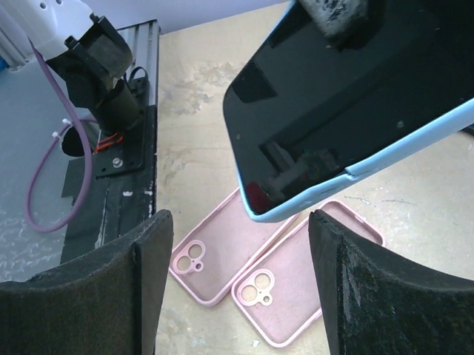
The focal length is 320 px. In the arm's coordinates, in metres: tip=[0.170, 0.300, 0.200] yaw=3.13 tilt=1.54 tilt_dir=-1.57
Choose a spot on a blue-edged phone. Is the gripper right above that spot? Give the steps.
Blue-edged phone: pixel (335, 109)
Going straight down, the gripper lands at: (281, 318)
Offset right in the picture ≈ 0.043 m
Offset up in the picture ≈ 0.005 m
Picture right, in the arm's axes = (cos(yaw), sin(yaw)) = (cos(3.13), sin(3.13)) = (-1.000, 0.012)
Picture up, in the arm's axes = (-sin(yaw), cos(yaw)) = (-0.012, -1.000)
Move = offset right × picture right + offset up × picture up = 0.043 × (-1.000, 0.012) + 0.005 × (-0.012, -1.000) = (-0.043, -0.004) m
Target = tip + move = (0.170, 0.300) + (-0.043, -0.004) = (0.127, 0.296) m
Length of the move = √((-0.043)² + (-0.004)²) = 0.043 m
Lined up (within 0.02 m)? 0.043 ≥ 0.02, so no
